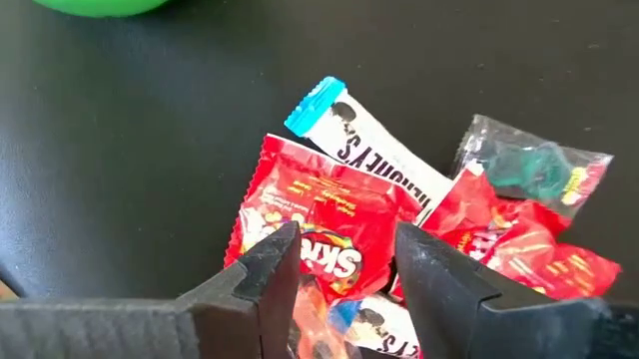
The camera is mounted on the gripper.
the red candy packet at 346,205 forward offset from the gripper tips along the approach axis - 4.1 cm
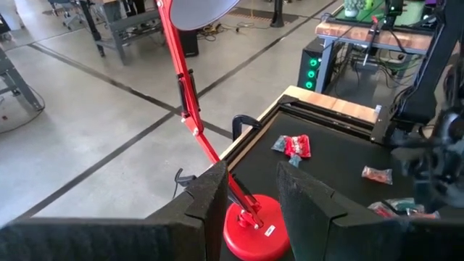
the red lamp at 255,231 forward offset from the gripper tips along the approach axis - 28.7 cm
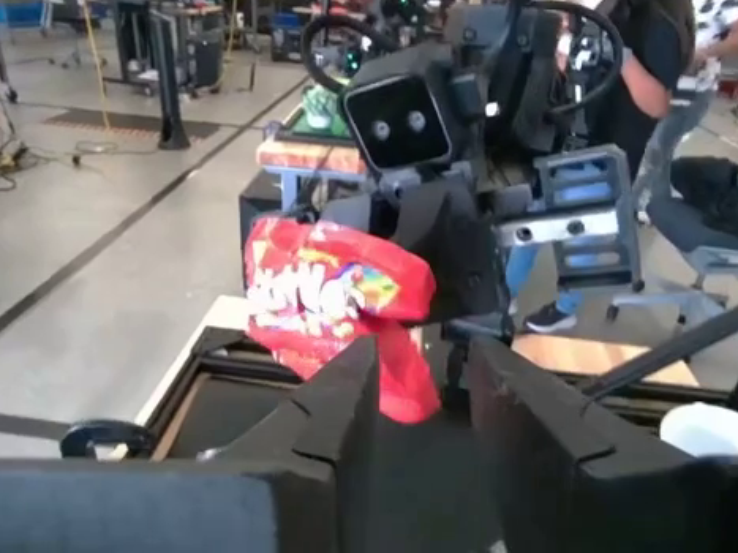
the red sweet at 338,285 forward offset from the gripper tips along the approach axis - 4.6 cm
